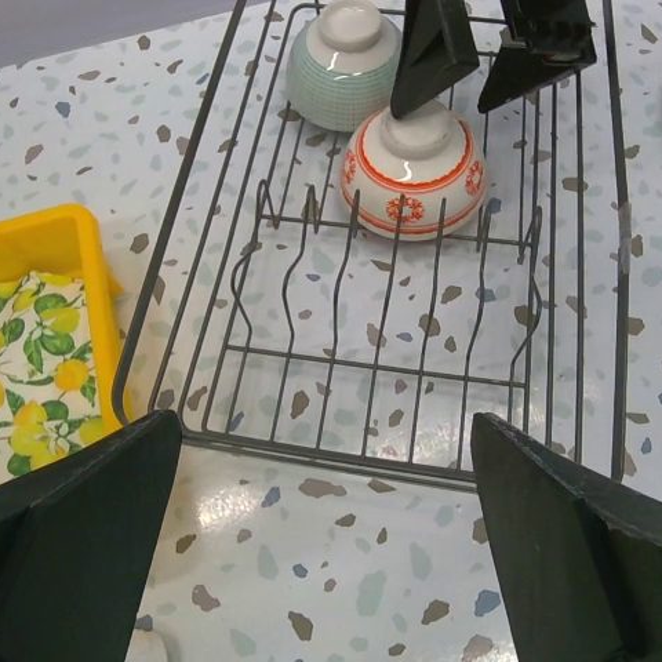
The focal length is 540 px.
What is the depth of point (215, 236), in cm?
43.1
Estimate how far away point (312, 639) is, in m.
0.323
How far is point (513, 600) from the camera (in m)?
0.110
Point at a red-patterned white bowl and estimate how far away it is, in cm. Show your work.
Position in the image: (422, 157)
Edges: (341, 185), (483, 161)
Apparent span = √((483 − 341)² + (185 − 161)²) = 144 px
Actual span ≈ 10.2 cm
Distance from the camera = focal length × actual span / apparent span = 540 × 10.2 / 144 = 38.2 cm
